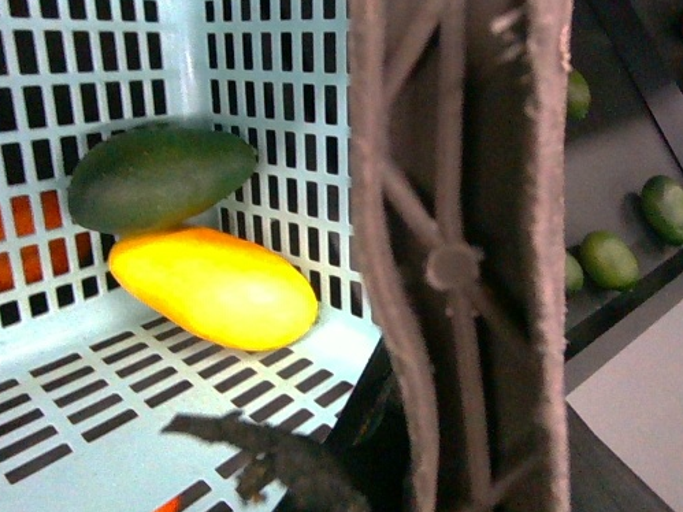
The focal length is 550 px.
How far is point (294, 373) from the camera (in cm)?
27.2
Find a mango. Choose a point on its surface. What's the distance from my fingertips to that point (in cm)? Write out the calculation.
Where the fingertips would meet: at (443, 311), depth ≈ 10.2 cm
Mango: at (214, 286), depth ≈ 27.8 cm
Ahead = object depth − fingertip depth = 27.8 − 10.2 = 17.6 cm
Right of the fingertips ≈ -10.1 cm
Down from the fingertips ≈ 2.5 cm
Total distance = √(ahead² + right² + down²) = √(17.6² + (-10.1)² + 2.5²) = 20.4 cm
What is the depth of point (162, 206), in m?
0.278
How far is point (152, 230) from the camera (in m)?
0.287
